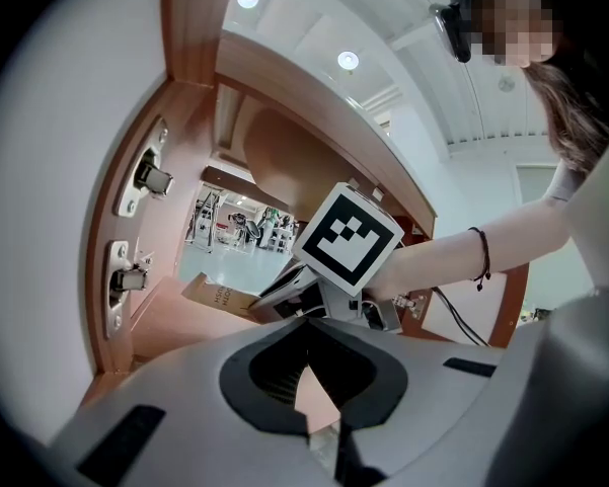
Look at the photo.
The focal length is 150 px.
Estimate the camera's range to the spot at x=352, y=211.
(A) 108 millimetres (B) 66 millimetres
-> A
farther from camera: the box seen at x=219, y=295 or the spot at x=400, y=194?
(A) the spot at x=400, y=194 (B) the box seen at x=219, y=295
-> A
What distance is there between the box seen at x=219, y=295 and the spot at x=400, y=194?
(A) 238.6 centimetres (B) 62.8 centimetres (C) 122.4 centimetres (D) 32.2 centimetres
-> D
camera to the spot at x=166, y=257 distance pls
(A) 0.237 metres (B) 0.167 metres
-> A
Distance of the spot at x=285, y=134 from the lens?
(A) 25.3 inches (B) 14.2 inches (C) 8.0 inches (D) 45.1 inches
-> C
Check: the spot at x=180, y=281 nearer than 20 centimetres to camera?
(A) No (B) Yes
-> A
